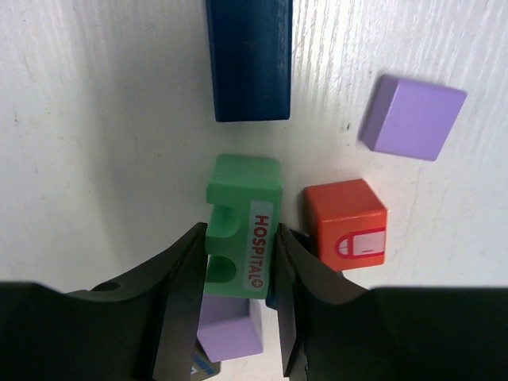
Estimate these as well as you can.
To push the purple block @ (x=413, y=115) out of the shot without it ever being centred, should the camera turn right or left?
Left.

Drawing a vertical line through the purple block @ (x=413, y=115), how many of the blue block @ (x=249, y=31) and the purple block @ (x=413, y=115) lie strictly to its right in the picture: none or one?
None.

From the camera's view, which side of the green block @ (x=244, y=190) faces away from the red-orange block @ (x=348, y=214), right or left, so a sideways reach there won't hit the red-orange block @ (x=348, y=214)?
Left.

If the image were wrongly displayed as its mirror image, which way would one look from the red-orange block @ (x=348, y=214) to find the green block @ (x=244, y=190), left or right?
Right.

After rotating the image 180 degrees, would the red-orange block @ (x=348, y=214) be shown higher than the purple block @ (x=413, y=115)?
Yes.

